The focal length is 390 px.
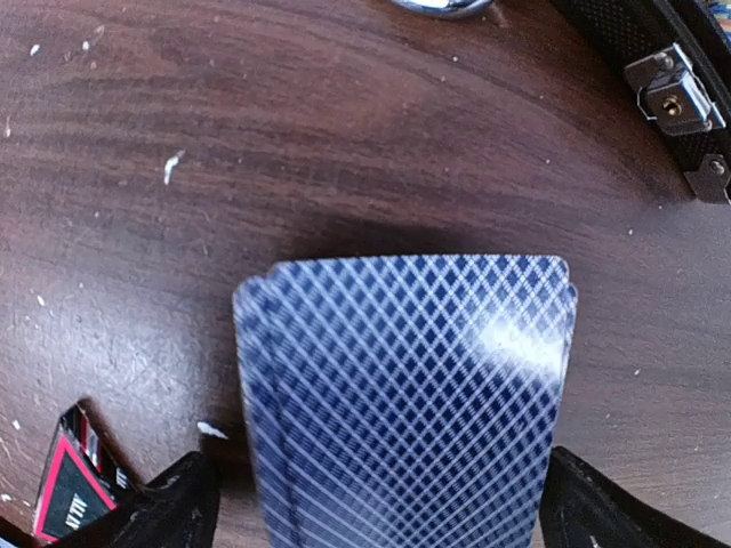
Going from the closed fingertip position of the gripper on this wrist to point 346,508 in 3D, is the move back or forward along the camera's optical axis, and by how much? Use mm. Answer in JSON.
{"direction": "back", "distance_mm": 19}

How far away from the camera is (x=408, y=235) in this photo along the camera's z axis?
92 mm

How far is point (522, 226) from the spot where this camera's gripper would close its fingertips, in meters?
0.076

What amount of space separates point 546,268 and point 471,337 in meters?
0.020

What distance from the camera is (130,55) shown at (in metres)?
0.078

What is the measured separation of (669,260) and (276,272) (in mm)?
123

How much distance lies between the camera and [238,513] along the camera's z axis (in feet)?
0.316

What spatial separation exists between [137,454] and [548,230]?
0.437ft

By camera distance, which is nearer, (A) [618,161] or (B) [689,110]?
(B) [689,110]

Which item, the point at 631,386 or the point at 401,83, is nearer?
the point at 401,83

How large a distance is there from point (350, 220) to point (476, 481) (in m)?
0.066

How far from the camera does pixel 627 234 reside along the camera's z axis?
100 millimetres

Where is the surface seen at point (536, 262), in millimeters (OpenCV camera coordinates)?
(33, -2, 72)

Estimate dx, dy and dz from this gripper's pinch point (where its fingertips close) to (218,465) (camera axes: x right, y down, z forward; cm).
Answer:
(-4.4, 0.0, 0.2)

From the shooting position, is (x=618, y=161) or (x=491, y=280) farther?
(x=618, y=161)

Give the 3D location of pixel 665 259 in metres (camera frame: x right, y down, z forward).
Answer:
(0.098, -0.004, 0.104)

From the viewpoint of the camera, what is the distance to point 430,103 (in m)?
0.089

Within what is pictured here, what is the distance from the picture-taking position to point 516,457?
0.243 feet

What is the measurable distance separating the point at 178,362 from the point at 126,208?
0.041 metres

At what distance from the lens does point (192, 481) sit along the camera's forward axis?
0.080 meters

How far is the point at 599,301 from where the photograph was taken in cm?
10.2

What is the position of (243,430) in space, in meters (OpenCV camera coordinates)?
(-0.034, 0.043, 0.093)

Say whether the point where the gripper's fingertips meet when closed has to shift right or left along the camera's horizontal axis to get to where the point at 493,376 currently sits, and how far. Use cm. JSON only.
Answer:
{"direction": "right", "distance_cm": 2.3}

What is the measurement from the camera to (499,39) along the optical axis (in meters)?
0.089
